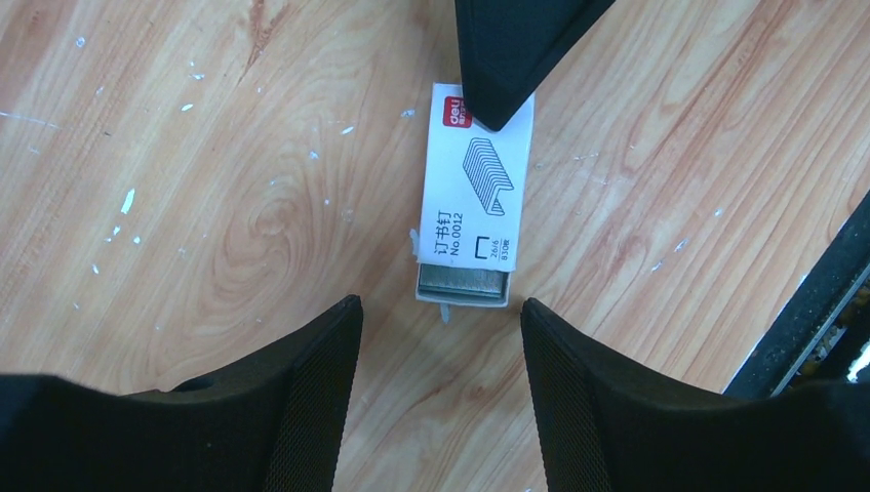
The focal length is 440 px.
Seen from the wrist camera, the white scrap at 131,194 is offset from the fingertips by 11 cm to the left.
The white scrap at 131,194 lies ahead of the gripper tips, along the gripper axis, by 3 cm.
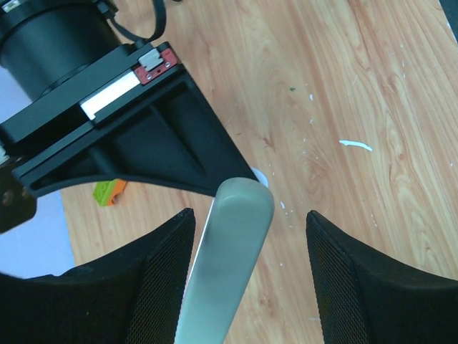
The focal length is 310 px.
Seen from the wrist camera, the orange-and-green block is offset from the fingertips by 23 cm to the left.
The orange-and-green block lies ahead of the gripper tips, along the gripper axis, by 22 cm.
